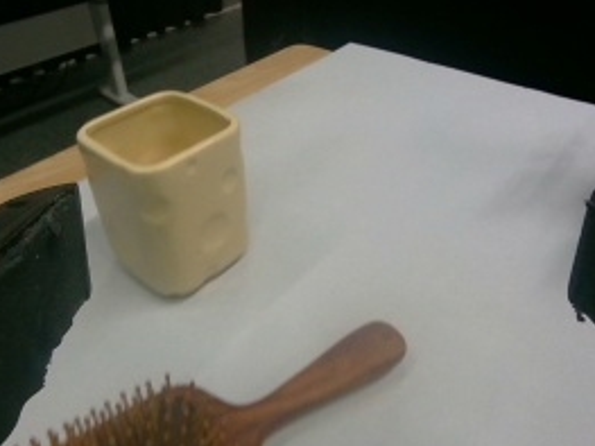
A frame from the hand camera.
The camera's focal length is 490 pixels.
how wide the cup near (157,225) is? Reply in plain English.
=> Somewhere near 9.8 cm.
how far is it the cup near (157,225) to the handle near (367,352)
Reply in plain English.
=> I'd say 14.3 cm.
Order the hairbrush near (170,419) and the handle near (367,352) by distance to the camera: which is closest? Reply in plain English.
=> The hairbrush is closer to the camera.
From the image, estimate how long the handle near (367,352) really is. Reply in plain English.
=> It comes to about 9.9 cm.
How broad is the handle near (367,352)? Reply in plain English.
=> 2.1 cm
